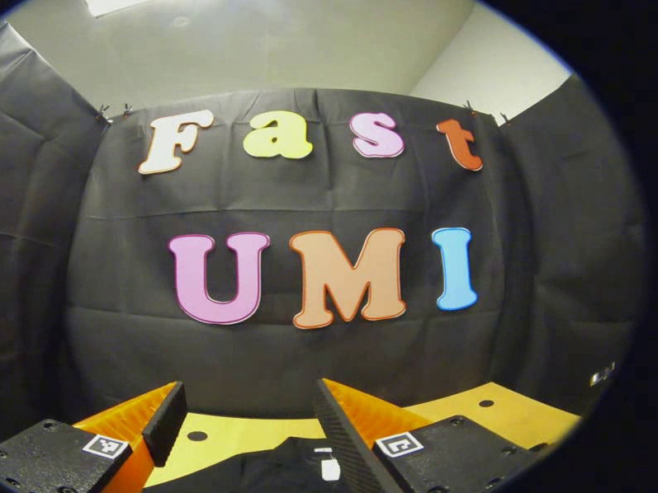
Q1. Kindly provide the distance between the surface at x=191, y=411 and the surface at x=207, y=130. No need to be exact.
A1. 107 centimeters.

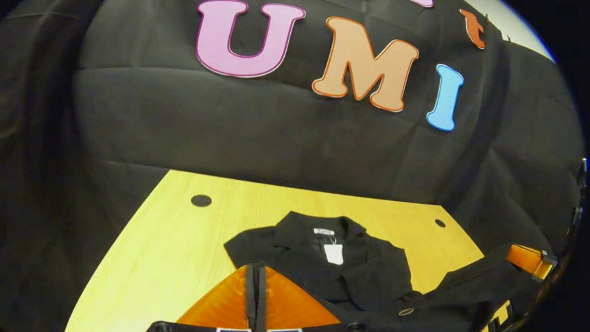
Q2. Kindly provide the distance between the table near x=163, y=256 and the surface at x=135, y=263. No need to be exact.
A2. 5 centimeters.

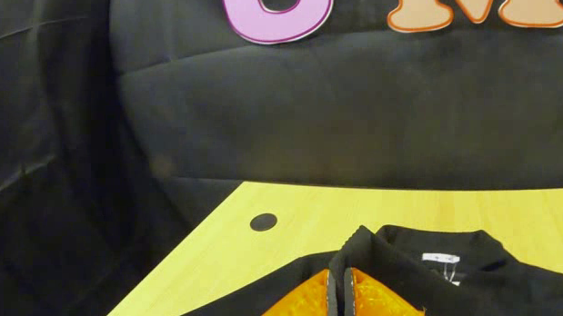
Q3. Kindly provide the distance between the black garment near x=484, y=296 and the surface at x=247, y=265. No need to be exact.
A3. 35 centimeters.

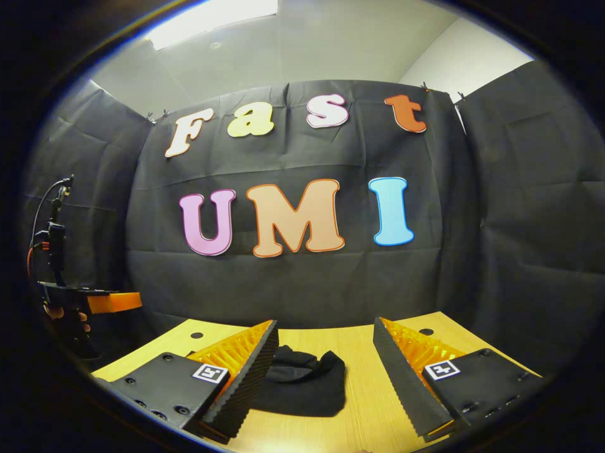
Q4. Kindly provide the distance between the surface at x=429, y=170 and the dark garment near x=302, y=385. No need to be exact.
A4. 98 centimeters.

